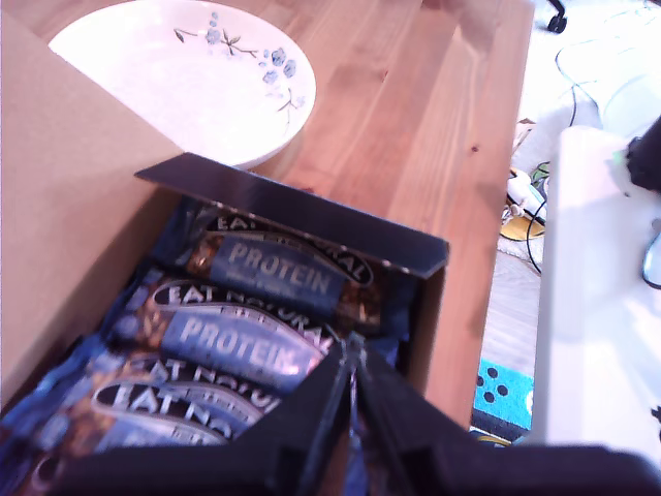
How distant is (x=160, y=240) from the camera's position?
239mm

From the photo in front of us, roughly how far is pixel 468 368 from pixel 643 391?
10.8 cm

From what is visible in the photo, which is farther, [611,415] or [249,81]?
[249,81]

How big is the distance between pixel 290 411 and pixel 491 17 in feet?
1.897

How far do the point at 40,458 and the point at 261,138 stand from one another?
253 millimetres

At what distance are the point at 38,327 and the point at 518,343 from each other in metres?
1.130

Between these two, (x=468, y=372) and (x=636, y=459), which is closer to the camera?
(x=636, y=459)

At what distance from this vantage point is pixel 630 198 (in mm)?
388

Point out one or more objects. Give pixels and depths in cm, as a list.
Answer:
- wrapped bars [259,331]: 21.8 cm
- black panel [301,212]: 20.7 cm

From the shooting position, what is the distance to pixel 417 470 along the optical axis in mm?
65

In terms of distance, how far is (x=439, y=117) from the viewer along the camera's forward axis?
425mm

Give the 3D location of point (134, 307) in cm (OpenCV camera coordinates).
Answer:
(-9.4, 2.5, 21.7)

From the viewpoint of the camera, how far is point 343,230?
202mm

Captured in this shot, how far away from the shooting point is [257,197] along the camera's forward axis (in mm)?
207

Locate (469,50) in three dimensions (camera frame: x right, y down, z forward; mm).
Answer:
(139, -215, 496)

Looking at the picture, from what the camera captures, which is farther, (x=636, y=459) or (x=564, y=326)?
(x=564, y=326)

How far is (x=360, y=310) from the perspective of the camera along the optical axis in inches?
9.25

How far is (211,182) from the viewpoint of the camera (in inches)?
8.23
